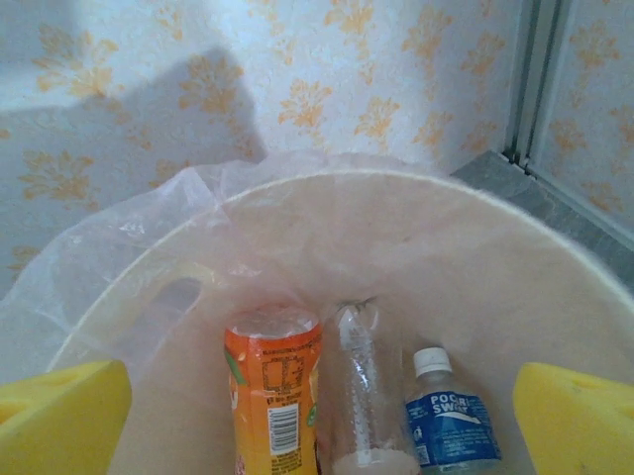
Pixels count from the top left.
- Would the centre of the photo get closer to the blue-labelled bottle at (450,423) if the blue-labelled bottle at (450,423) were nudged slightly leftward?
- Yes
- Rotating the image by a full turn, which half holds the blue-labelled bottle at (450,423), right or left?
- Right
